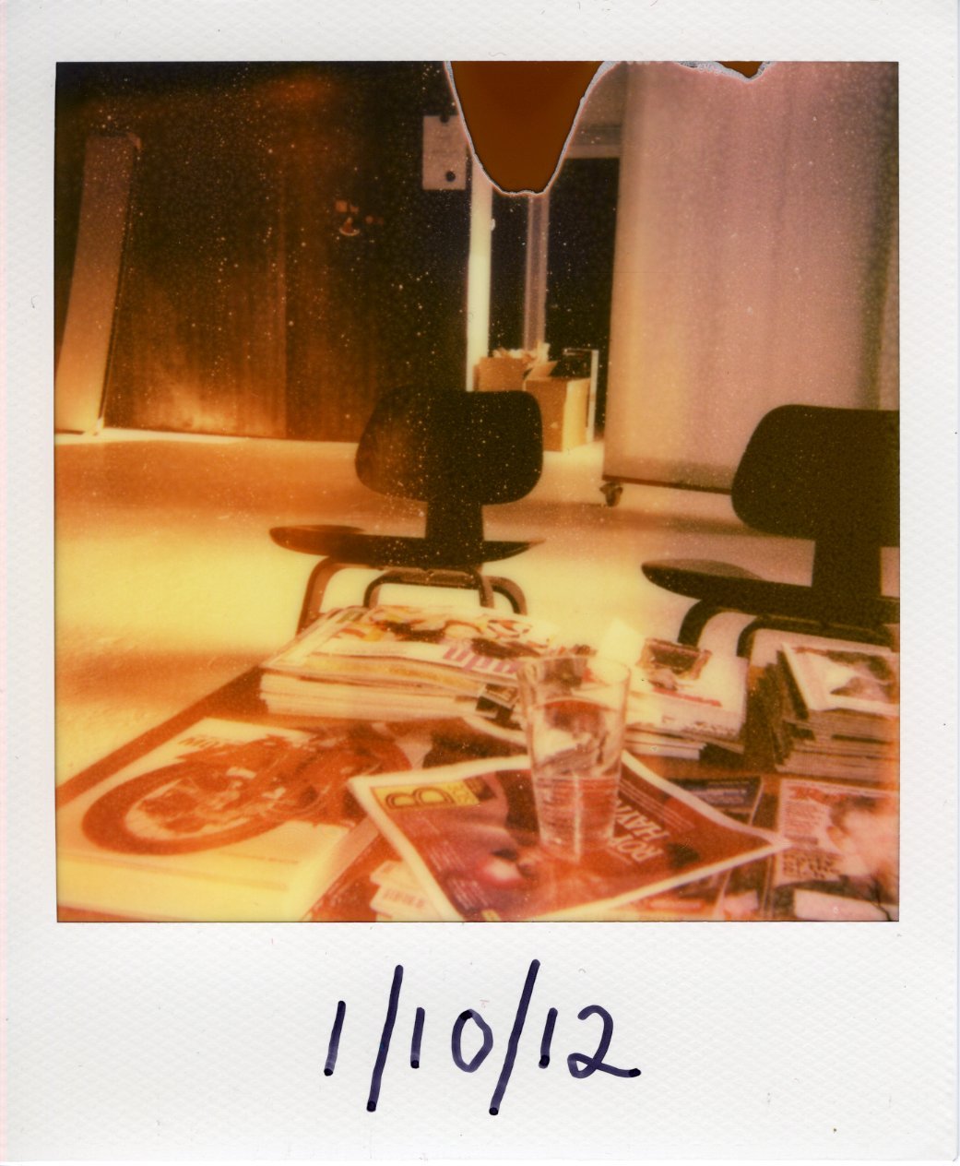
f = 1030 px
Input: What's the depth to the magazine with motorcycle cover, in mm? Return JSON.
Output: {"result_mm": 725}
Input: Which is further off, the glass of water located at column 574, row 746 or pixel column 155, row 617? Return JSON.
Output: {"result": "pixel column 155, row 617"}
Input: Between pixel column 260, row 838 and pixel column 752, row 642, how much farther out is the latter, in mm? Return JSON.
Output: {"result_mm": 329}
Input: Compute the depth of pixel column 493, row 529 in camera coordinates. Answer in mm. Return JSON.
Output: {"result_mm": 966}
